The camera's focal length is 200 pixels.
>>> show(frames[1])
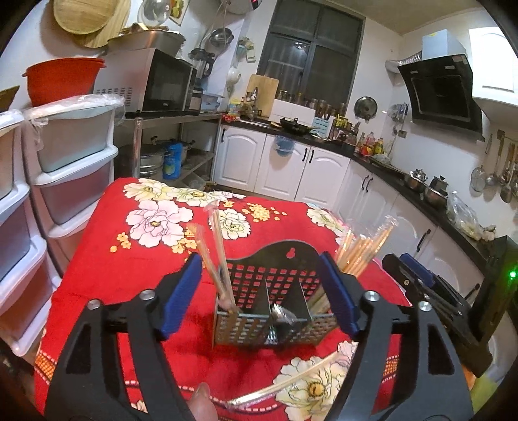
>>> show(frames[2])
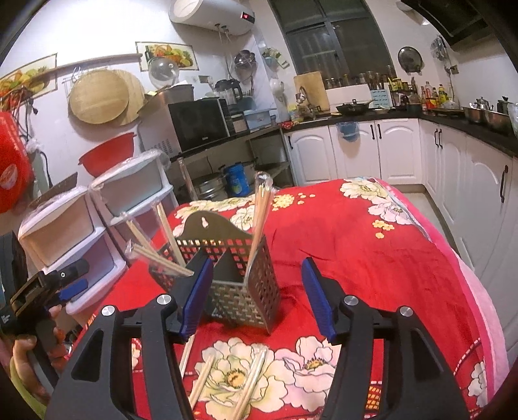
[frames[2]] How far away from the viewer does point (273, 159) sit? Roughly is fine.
Approx. 1.9 m
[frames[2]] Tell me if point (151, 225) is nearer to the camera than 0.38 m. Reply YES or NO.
NO
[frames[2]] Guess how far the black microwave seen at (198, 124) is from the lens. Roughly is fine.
Approx. 0.9 m
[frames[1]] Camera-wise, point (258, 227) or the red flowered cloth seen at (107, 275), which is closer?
The red flowered cloth seen at (107, 275)
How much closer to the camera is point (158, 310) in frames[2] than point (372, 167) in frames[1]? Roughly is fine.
1.3 m
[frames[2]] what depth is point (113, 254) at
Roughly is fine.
Approx. 0.6 m
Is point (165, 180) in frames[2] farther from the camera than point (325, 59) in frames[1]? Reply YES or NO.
NO
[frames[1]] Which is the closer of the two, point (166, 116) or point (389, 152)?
Point (166, 116)
